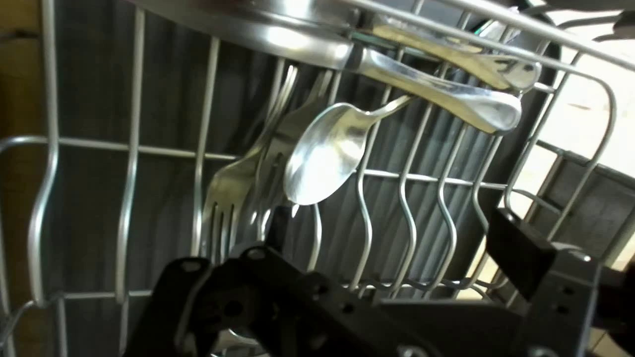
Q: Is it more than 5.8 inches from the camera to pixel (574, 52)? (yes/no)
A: Yes
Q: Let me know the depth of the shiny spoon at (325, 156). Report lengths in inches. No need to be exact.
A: 7 inches
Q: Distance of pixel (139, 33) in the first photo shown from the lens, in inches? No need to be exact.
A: 6 inches
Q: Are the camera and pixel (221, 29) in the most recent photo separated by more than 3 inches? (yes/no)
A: Yes
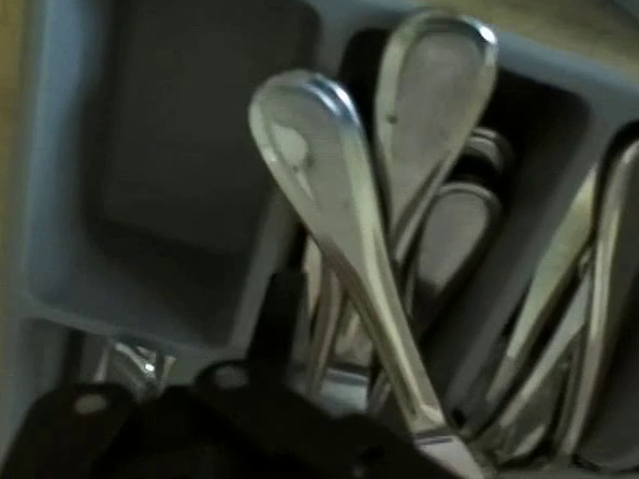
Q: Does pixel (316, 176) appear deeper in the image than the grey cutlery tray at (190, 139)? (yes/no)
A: No
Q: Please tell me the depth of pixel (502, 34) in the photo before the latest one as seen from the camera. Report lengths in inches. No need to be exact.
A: 8 inches
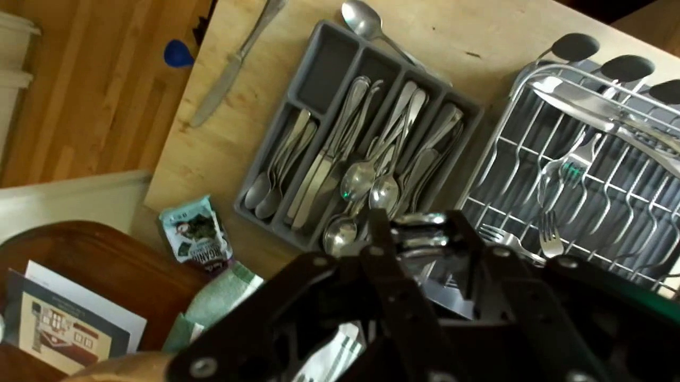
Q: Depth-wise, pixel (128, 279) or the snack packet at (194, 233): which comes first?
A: Pixel (128, 279)
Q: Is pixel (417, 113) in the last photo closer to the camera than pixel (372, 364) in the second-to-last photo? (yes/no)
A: No
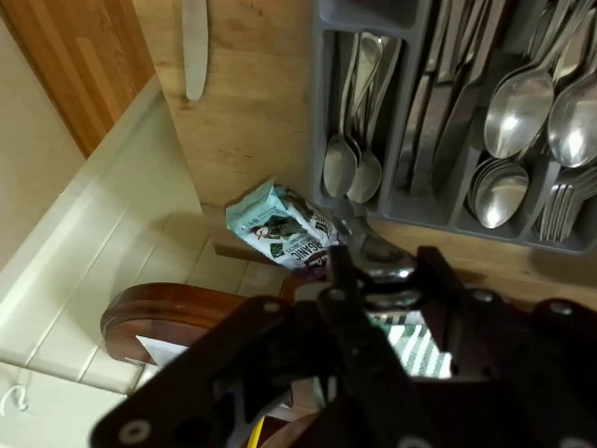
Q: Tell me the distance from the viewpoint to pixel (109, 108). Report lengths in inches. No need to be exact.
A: 71 inches
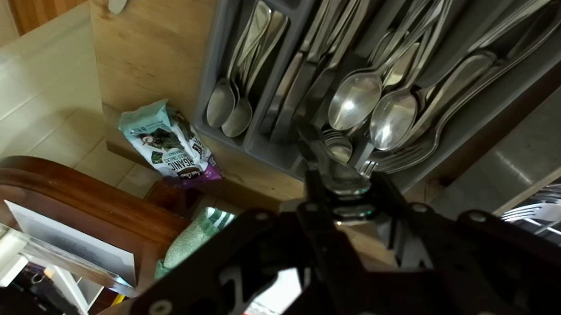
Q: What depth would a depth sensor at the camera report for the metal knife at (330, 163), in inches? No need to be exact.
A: 7 inches
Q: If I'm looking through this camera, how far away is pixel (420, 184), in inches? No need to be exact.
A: 16 inches
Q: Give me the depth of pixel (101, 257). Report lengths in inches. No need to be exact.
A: 19 inches
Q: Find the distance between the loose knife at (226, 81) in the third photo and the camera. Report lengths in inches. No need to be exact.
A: 24 inches
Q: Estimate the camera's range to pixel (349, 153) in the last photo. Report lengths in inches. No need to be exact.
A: 15 inches
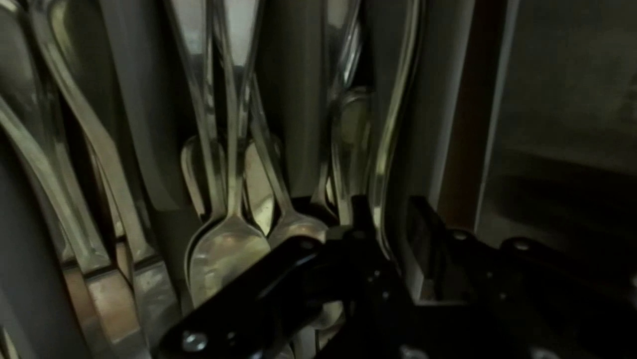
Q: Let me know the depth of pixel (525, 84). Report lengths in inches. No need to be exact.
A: 5 inches
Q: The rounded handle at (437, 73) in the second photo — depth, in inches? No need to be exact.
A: 7 inches
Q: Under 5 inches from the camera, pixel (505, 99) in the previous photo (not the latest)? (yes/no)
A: No
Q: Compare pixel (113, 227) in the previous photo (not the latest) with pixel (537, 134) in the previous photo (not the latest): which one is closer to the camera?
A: Pixel (537, 134) in the previous photo (not the latest)
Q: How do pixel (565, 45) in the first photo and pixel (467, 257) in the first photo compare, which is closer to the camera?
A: Pixel (565, 45) in the first photo
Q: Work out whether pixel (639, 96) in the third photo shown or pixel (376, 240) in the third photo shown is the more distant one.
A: Pixel (639, 96) in the third photo shown
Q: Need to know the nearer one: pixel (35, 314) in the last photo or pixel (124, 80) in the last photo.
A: Pixel (124, 80) in the last photo
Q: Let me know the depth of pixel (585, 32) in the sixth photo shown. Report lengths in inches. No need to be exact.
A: 4 inches
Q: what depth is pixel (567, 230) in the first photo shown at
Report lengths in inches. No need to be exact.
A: 10 inches
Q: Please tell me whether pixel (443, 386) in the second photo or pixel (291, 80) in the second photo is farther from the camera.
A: Pixel (443, 386) in the second photo
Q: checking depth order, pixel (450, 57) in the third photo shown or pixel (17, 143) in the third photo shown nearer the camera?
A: Pixel (450, 57) in the third photo shown
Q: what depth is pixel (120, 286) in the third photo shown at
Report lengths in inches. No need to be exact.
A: 20 inches
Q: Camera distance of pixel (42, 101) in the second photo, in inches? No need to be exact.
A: 8 inches
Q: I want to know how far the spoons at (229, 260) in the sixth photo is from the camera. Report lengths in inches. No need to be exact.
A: 7 inches
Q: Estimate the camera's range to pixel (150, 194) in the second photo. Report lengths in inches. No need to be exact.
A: 10 inches
